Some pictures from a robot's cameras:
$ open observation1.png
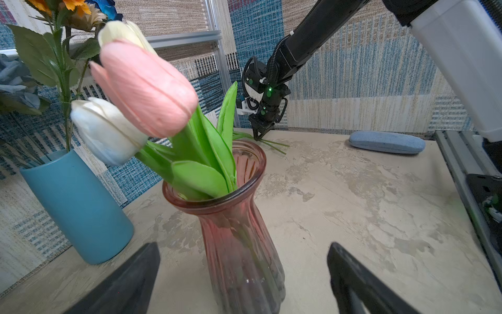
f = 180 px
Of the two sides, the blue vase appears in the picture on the left.
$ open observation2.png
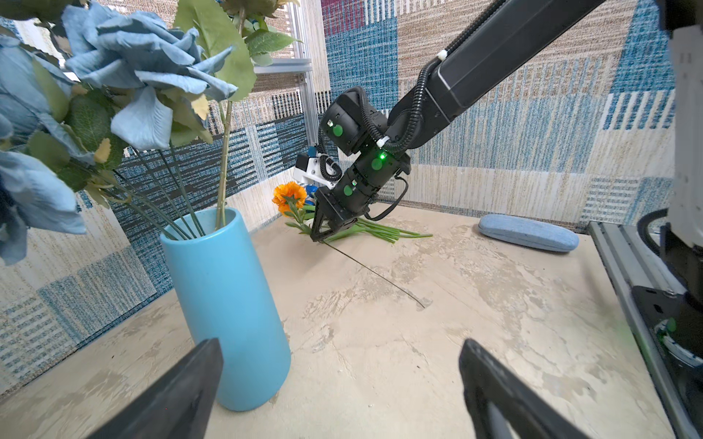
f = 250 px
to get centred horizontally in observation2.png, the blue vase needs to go right.
